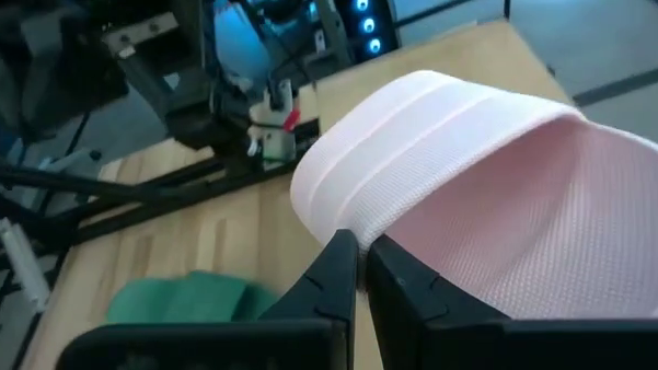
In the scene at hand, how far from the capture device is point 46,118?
0.752 feet

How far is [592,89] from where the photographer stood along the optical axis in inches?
55.56

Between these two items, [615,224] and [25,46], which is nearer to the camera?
[615,224]

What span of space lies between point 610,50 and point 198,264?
1840mm

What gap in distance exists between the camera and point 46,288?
0.578 metres

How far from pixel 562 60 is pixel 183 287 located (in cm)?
179.7

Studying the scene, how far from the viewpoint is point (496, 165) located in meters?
0.150

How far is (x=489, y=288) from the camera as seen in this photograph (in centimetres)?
14.7

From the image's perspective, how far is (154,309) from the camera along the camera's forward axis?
0.450 metres

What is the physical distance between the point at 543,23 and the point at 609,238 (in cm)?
205.5

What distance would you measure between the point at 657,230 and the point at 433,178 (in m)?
0.090

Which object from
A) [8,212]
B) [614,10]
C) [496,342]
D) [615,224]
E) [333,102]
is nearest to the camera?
[496,342]

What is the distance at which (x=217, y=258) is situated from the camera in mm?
499

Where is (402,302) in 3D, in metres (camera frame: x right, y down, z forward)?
(0.015, 0.024, 0.072)

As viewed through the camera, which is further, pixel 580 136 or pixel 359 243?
pixel 580 136

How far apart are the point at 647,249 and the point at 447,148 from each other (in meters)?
0.087

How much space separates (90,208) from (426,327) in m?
0.735

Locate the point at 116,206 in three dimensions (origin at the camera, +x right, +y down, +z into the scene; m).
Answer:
(-0.375, 0.038, 0.636)

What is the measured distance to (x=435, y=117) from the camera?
12.2cm

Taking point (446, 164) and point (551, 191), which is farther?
point (551, 191)

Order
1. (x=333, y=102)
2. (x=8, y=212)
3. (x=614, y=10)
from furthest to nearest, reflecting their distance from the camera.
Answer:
(x=614, y=10), (x=8, y=212), (x=333, y=102)

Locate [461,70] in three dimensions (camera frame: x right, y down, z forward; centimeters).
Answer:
(12.9, -11.2, 34.5)

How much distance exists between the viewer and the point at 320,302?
0.064 metres
